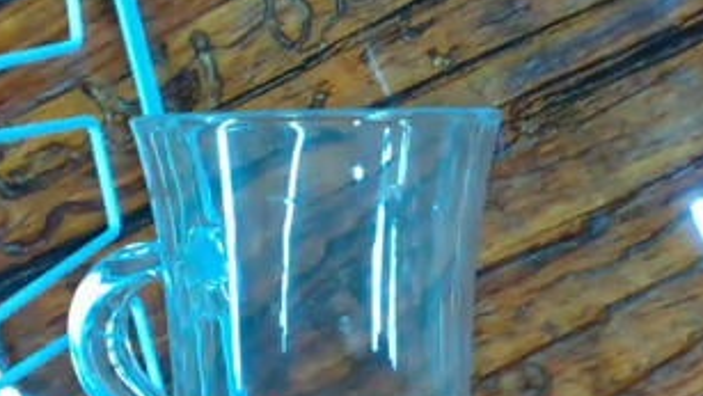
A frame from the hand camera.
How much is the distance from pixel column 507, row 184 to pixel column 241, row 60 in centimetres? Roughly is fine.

11 cm

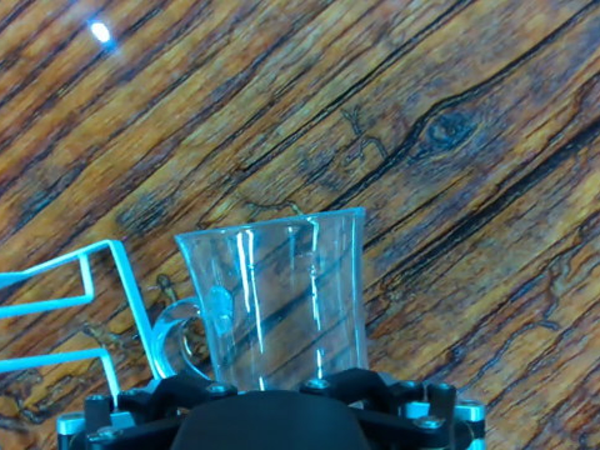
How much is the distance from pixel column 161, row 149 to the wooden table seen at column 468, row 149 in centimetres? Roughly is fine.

17 cm

